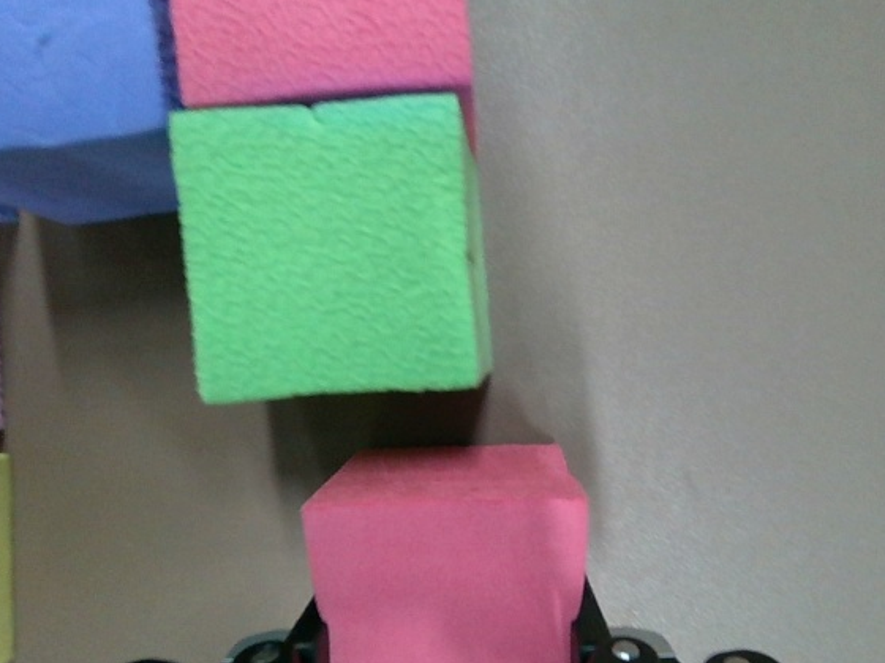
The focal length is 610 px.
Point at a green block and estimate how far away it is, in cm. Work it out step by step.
Pixel: (331, 215)
Edge pixels: (321, 104), (341, 391)
Size in the image = √((341 − 321)² + (391 − 104)²) = 288 px
Physical size ≈ 5.8 cm
Depth = focal length × physical size ÷ size in the image = 610 × 5.8 ÷ 288 = 12.3 cm
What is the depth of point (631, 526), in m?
0.188
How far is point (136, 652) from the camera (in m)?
0.187
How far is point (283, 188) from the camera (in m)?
0.123
